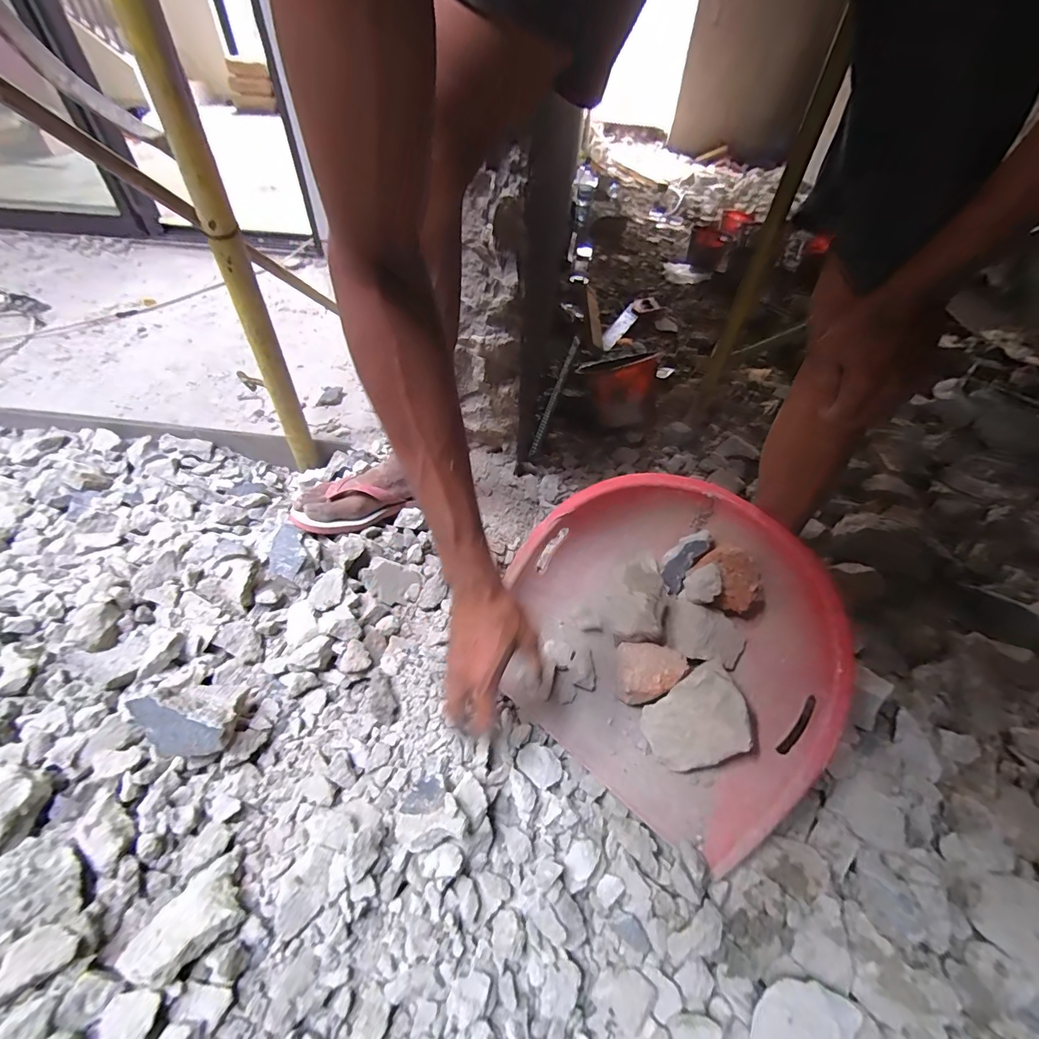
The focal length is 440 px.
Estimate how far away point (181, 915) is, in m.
0.34
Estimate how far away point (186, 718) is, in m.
0.43
